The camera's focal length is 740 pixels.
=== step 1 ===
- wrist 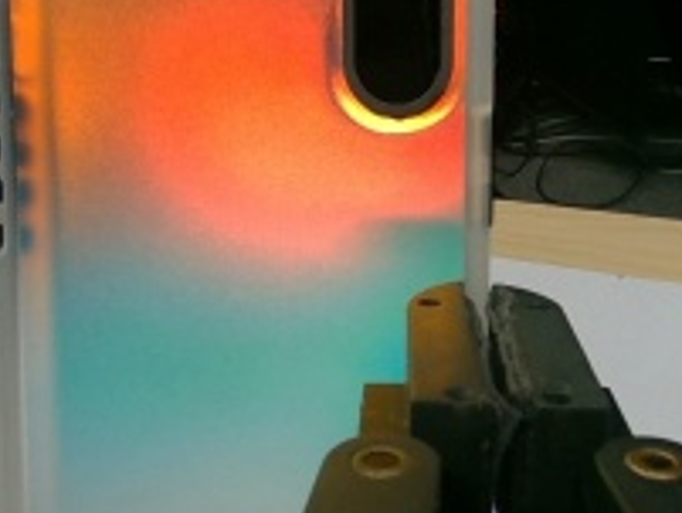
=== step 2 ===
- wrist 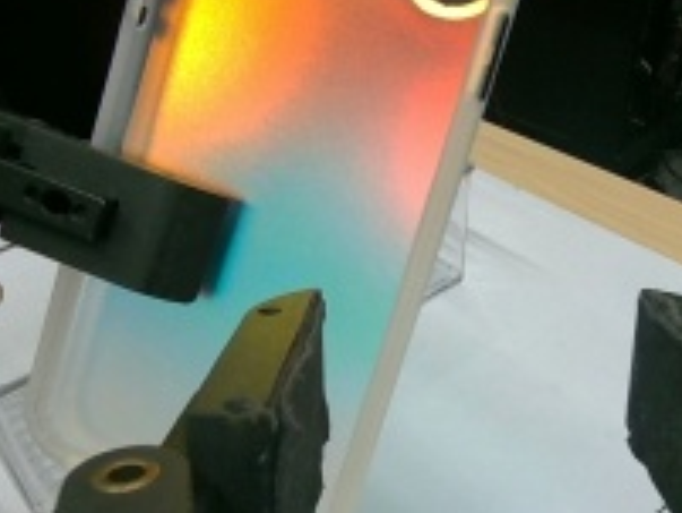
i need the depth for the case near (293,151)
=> About 6 inches
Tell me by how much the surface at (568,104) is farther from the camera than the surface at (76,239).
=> About 60 inches
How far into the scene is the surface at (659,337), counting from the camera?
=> About 3 inches
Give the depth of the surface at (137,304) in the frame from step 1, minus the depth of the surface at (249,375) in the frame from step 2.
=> 1 inch
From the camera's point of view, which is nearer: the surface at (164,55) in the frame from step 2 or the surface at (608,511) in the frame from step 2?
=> The surface at (164,55) in the frame from step 2
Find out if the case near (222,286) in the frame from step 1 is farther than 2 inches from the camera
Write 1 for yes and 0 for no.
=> 1
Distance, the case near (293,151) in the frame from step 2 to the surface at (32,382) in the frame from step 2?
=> About 3 inches
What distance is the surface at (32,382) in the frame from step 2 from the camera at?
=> About 7 inches
